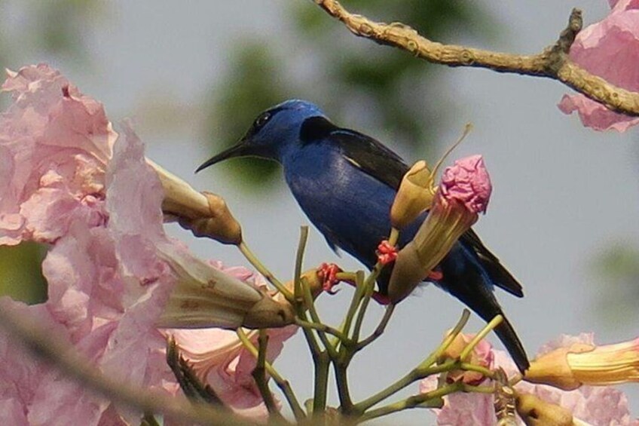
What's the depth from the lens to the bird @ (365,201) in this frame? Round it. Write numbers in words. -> twenty inches
